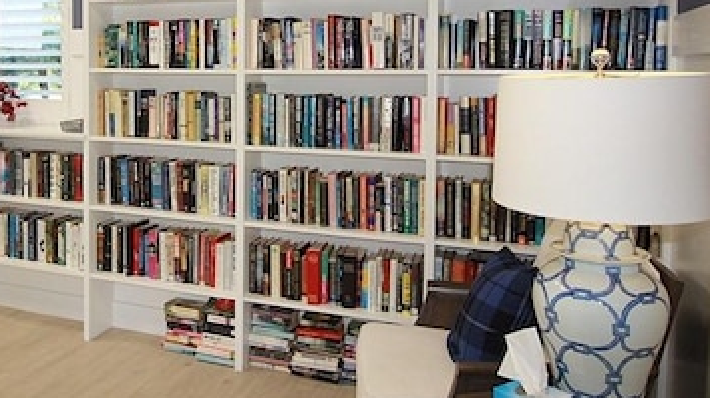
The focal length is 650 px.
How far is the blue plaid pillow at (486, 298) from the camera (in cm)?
183.3
